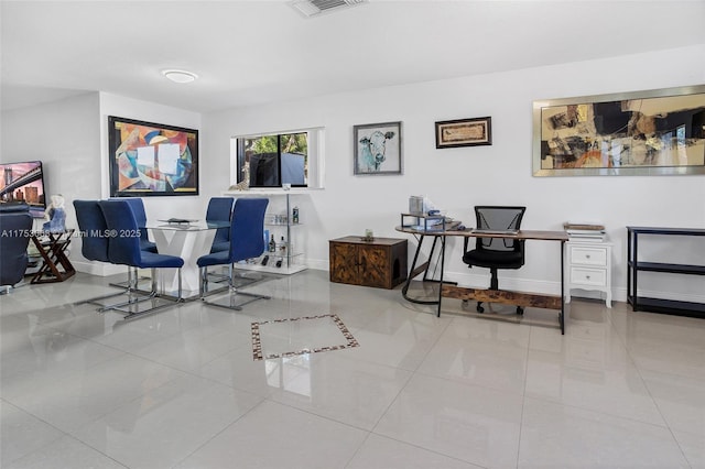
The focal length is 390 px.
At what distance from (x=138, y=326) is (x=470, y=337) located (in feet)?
9.43

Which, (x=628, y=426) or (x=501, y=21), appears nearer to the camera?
(x=628, y=426)

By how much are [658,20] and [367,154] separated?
3269 millimetres

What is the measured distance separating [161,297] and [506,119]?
4455 millimetres

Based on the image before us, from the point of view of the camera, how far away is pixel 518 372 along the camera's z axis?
8.38 feet

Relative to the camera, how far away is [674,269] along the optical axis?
370cm

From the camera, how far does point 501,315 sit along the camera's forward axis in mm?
3781

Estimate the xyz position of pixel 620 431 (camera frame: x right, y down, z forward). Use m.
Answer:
(1.30, 0.95, 1.91)

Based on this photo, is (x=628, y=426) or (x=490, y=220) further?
(x=490, y=220)

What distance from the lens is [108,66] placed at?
4395mm

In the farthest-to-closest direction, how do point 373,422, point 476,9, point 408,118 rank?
point 408,118 > point 476,9 > point 373,422

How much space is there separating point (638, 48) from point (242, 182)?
214 inches

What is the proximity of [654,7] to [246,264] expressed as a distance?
5599 millimetres

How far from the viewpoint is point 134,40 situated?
143 inches

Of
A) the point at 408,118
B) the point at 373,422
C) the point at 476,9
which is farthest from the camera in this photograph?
the point at 408,118

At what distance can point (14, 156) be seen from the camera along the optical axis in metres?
6.83

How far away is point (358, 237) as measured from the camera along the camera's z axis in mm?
5473

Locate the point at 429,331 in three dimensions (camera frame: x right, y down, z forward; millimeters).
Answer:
(644, 820, 3322)

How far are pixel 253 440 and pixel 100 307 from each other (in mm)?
3058

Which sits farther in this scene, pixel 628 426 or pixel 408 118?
pixel 408 118

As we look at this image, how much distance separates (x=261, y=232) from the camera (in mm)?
4332

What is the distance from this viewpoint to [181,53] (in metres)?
3.97

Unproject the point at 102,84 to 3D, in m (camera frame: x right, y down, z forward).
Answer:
(-3.21, -1.94, 5.09)
